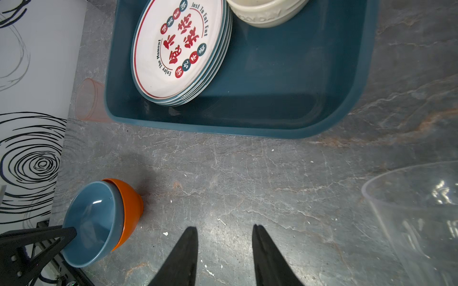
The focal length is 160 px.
After a pan to centre the blue bowl located at (94, 215) that stops halfway, on which side of centre does the blue bowl located at (94, 215) remain, left or right?
left
If the blue bowl located at (94, 215) were dragged vertically to the bottom of the photo, would the bottom-left quarter contain it?
yes
Is the horizontal gap from the orange bowl located at (132, 201) to the right edge bigger than half the image width?
yes
